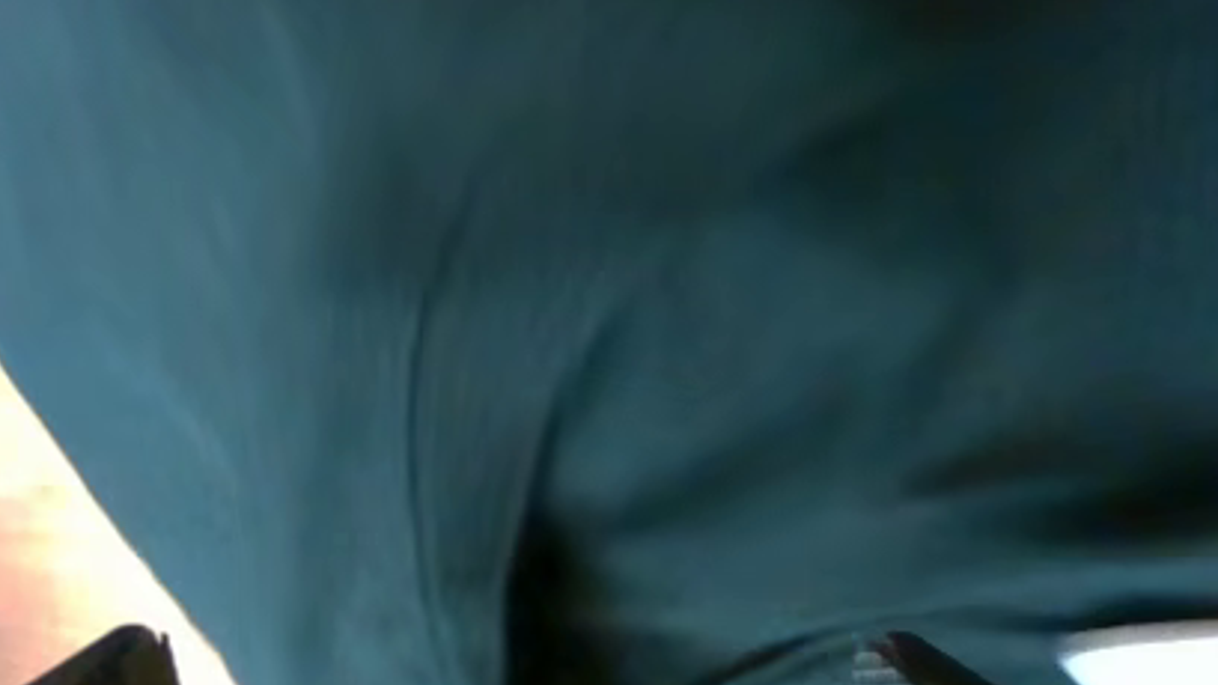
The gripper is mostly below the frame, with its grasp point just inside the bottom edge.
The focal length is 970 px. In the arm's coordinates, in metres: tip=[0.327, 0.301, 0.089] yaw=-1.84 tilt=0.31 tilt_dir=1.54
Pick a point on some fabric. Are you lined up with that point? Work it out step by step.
Fabric: at (707, 224)
Where the gripper would land: (663, 295)
Gap right in the picture ~ 0.006 m
Gap up in the picture ~ 0.014 m
Picture right, in the arm's axes = (cos(yaw), sin(yaw)) = (cos(-1.84), sin(-1.84)) = (-0.266, -0.964)
Picture up, in the arm's axes = (-sin(yaw), cos(yaw)) = (0.964, -0.266)
Move = gap right * picture right + gap up * picture up = 0.006 * (-0.266, -0.964) + 0.014 * (0.964, -0.266) = (0.012, -0.010) m
Target = tip + move = (0.327, 0.301) + (0.012, -0.010) = (0.339, 0.291) m
Distance to move = sqrt(0.012**2 + (-0.010)**2) = 0.016 m
Lined up (within 0.02 m)? 0.016 < 0.02, so yes
